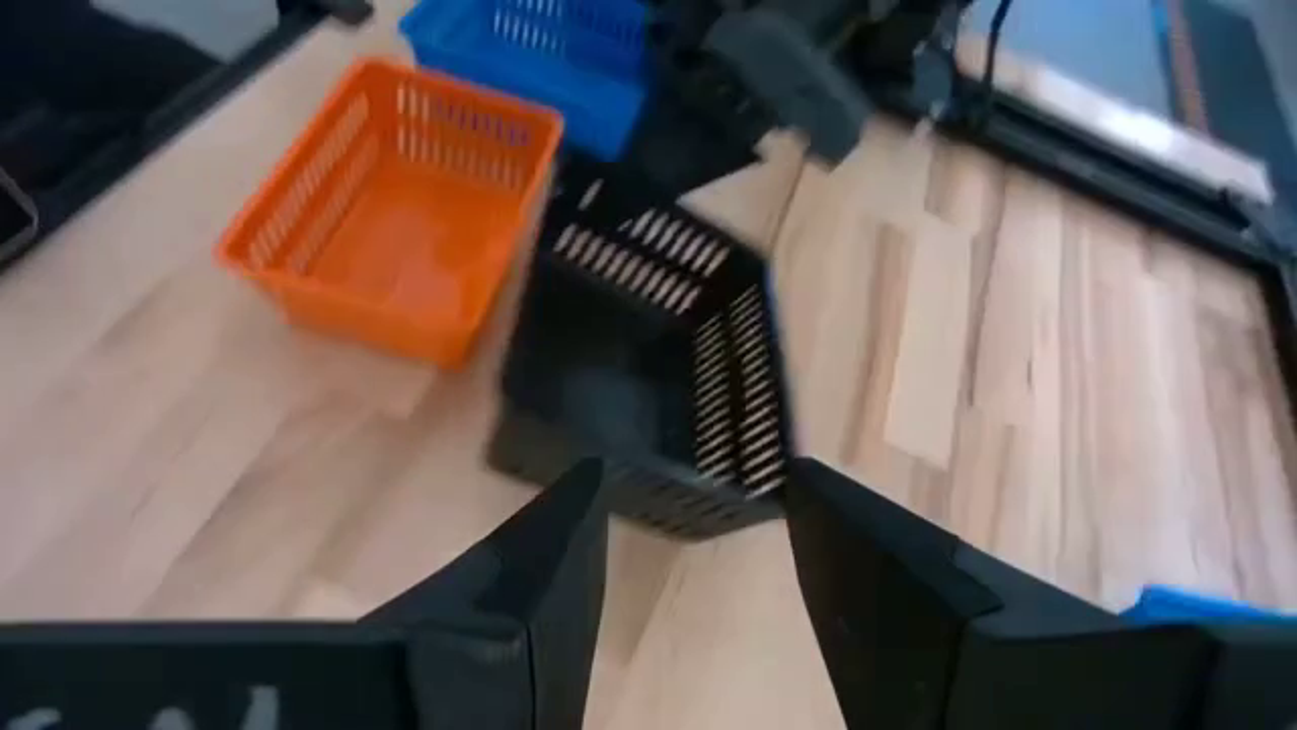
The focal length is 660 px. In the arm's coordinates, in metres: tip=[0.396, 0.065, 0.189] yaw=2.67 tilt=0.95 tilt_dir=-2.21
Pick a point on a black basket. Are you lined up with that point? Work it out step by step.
Black basket: at (649, 386)
Where the gripper would land if lowered vertically: (558, 667)
Gap right in the image ~ 0.036 m
Gap up in the image ~ 0.135 m
Image right, in the arm's axes = (cos(yaw), sin(yaw)) = (cos(2.67), sin(2.67)) = (-0.891, 0.454)
Image up, in the arm's axes = (-sin(yaw), cos(yaw)) = (-0.454, -0.891)
Move = gap right * image right + gap up * image up = 0.036 * (-0.891, 0.454) + 0.135 * (-0.454, -0.891) = (-0.093, -0.104) m
Goal = tip + move = (0.396, 0.065) + (-0.093, -0.104) = (0.303, -0.039) m
Length of the move = sqrt((-0.093)**2 + (-0.104)**2) = 0.140 m
Lined up (within 0.02 m)? 0.140 >= 0.02, so no
